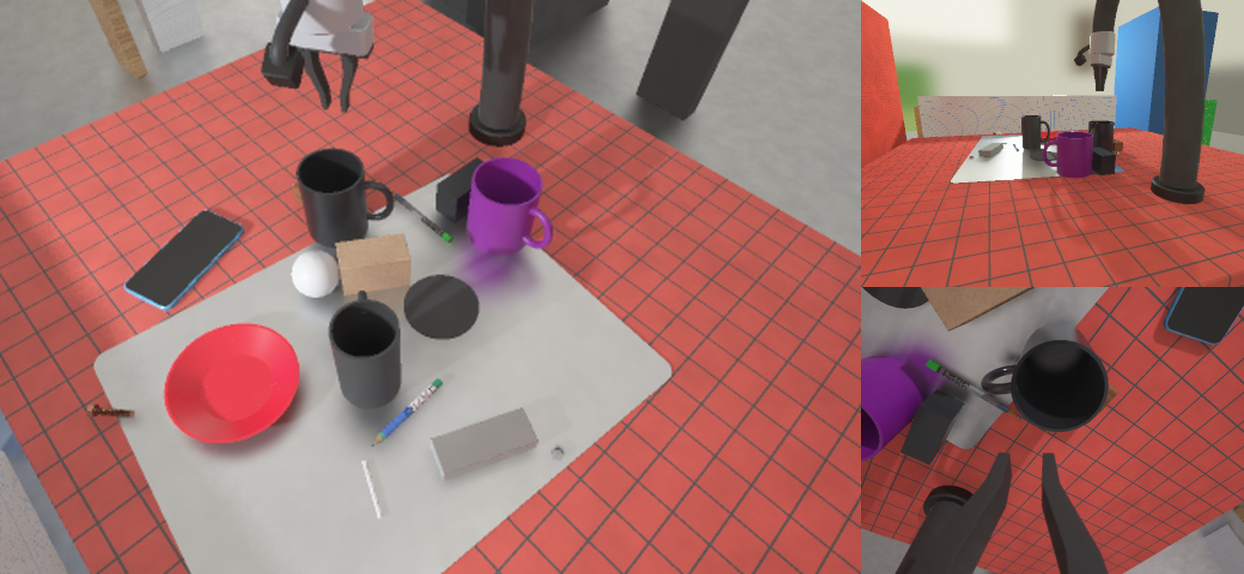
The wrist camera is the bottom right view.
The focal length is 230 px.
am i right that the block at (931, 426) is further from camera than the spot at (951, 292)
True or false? True
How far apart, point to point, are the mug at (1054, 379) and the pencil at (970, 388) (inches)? 4.2 inches
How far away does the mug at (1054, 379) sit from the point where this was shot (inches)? 11.2 inches
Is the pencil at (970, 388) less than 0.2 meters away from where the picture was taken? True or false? False
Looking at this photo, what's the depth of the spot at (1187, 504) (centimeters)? 41.8 centimeters
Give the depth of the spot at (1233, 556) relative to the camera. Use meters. 1.311 meters
